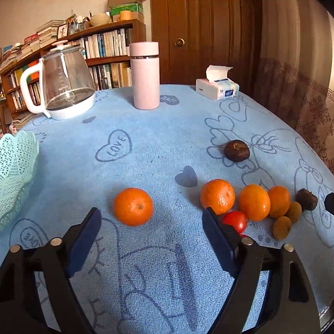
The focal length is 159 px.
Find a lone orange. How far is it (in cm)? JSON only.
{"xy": [133, 206], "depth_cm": 14.0}
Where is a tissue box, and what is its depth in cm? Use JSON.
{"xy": [217, 87], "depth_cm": 37.8}
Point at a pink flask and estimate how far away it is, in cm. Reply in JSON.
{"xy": [145, 76], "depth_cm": 30.0}
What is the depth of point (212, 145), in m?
0.249
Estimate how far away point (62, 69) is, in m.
0.279
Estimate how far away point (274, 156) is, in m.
0.228
